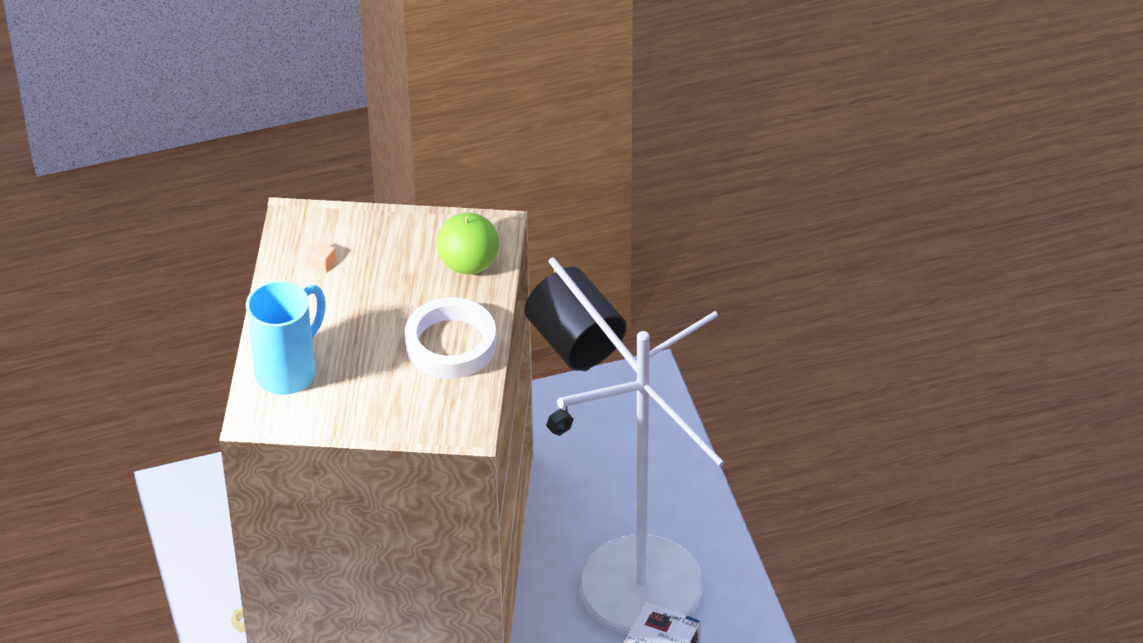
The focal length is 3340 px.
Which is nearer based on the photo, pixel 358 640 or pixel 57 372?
pixel 358 640

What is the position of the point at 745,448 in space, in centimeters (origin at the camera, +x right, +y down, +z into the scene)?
(27.6, 20.1, 528.0)

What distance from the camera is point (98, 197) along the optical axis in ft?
18.603

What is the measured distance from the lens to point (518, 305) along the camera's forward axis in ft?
13.040

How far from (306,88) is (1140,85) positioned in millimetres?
1451

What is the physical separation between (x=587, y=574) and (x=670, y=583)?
0.334ft

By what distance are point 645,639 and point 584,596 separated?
18.6cm

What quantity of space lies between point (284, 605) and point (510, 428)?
0.334 meters

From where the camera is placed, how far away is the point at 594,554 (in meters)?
4.073

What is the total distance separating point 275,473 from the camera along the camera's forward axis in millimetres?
3686

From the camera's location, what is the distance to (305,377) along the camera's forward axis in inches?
145.36

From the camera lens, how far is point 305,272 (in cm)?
382.2

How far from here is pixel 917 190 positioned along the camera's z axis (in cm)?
566.2

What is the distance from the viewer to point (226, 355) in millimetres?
5425

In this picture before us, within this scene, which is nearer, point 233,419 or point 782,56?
point 233,419

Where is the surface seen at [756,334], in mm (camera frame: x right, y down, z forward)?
(302, 21, 5444)

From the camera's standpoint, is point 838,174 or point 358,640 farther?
point 838,174

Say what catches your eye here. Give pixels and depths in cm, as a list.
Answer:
- cube (322, 257): 380.7 cm
